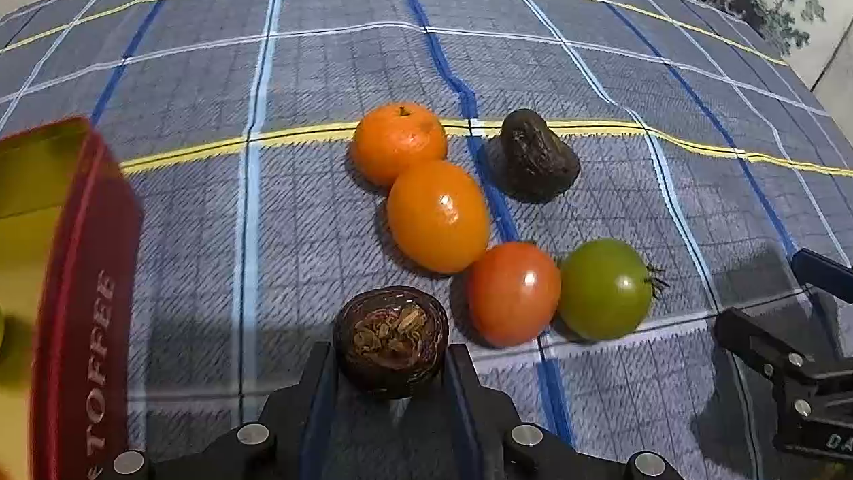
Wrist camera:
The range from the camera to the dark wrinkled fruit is 11.3 centimetres.
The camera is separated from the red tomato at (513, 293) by 11.8 centimetres.
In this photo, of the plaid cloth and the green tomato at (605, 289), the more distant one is the plaid cloth.
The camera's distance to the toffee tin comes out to 10.6 centimetres.
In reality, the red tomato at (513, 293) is 3.1 centimetres wide.
